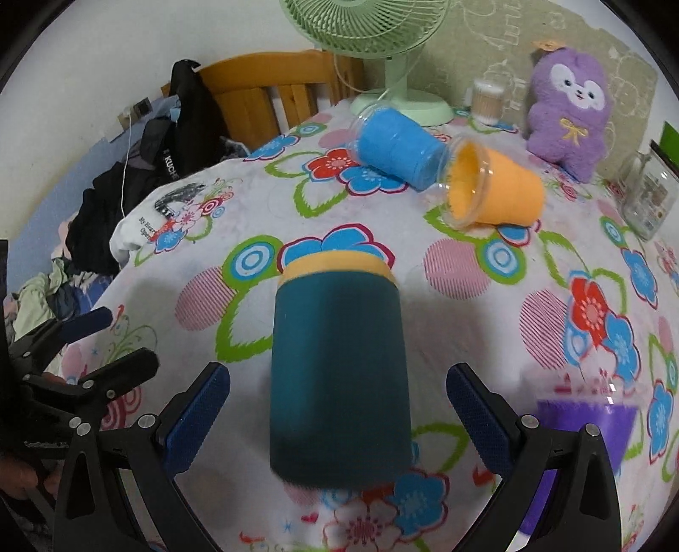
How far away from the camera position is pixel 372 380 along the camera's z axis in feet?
0.33

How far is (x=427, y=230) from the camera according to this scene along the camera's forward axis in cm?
20.3

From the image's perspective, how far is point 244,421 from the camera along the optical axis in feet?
0.46

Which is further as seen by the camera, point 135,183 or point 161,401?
point 135,183

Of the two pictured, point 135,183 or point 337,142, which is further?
point 135,183

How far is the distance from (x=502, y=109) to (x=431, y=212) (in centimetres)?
33.3

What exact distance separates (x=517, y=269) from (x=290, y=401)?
0.19 metres

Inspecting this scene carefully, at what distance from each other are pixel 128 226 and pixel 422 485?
573 millimetres

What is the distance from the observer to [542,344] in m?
0.14

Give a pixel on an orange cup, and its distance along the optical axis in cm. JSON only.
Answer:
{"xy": [492, 191], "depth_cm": 15.0}

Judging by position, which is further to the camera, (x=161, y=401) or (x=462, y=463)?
(x=161, y=401)

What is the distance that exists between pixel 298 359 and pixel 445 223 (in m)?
0.17

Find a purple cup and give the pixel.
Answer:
(614,429)

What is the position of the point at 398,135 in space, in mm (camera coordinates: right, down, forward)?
(54, -138, 198)

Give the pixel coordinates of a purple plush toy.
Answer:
(569, 106)

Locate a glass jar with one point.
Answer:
[645, 200]

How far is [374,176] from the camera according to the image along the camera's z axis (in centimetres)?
25.1

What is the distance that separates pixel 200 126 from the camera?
621 millimetres

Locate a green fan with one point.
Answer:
(382, 51)

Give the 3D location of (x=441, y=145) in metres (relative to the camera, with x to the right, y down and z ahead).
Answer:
(0.091, -0.127, 0.190)

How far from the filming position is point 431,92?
0.37 metres

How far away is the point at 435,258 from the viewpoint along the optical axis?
0.615 feet

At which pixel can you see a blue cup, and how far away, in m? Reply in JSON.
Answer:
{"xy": [399, 147], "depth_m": 0.201}
